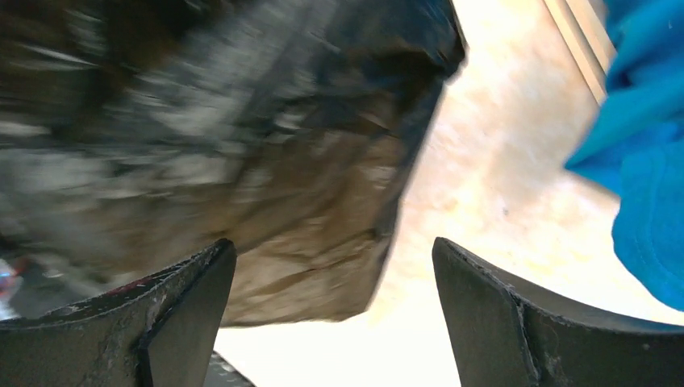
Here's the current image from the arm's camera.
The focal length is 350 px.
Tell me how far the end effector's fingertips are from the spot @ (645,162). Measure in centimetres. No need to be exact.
20 cm
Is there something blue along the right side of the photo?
Yes, there is a bright blue item that looks like fabric on the right.
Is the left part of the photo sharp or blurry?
The left part is blurry, with the dark crinkled material there smeared and out of focus.
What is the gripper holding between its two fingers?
Nothing
